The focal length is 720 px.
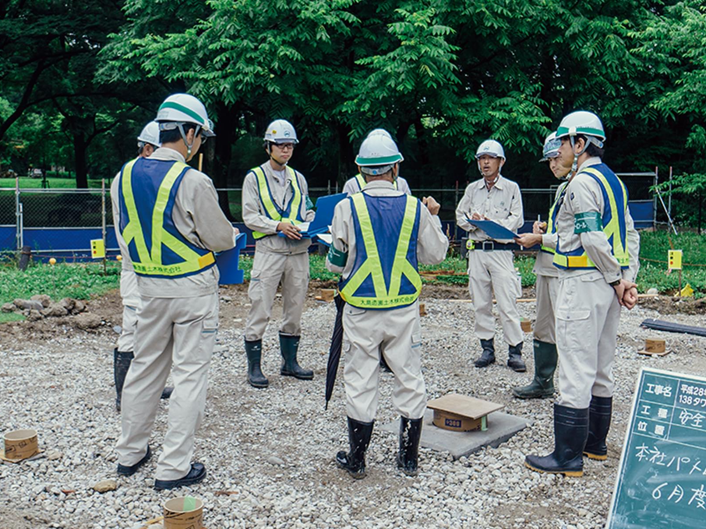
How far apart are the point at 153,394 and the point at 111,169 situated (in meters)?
37.2

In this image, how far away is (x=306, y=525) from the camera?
3.88 m

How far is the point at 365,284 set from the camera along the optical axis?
4371 mm

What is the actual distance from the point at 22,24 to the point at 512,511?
19811mm

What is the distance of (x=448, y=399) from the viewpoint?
5.48 m

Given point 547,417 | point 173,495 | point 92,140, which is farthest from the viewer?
point 92,140

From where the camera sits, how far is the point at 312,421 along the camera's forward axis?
558cm

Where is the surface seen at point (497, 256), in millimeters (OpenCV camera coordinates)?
(1431, -81, 7088)

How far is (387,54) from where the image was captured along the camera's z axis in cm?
1340

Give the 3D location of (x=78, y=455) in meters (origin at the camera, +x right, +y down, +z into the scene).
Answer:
(-1.81, 1.26, 4.83)

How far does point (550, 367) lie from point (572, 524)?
88.9 inches

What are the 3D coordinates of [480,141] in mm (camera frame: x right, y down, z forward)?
(2604, -2513, 14691)

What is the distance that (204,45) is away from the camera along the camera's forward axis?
540 inches

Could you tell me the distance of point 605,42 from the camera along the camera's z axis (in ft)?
48.6

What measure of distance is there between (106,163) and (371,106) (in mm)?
31382

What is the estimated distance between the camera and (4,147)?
1478 inches

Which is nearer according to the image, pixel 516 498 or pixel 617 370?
pixel 516 498

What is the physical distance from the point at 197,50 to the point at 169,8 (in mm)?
2225

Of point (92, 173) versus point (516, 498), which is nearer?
point (516, 498)

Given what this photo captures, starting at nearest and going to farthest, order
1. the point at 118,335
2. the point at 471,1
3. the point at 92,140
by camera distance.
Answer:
the point at 118,335
the point at 471,1
the point at 92,140

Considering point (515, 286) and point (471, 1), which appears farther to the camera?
point (471, 1)

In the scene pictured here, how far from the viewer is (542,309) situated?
6.05m

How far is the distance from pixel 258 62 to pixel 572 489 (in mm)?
10686
